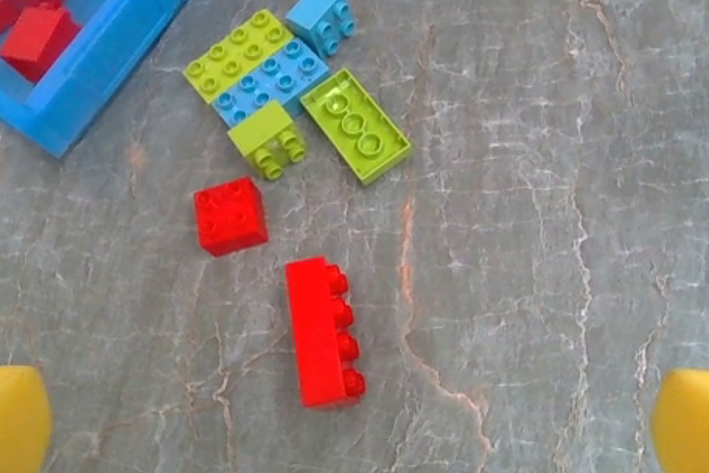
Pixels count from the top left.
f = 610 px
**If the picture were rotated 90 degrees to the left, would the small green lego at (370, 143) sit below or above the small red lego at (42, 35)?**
Above

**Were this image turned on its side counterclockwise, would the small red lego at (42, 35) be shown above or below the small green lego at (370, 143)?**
Below

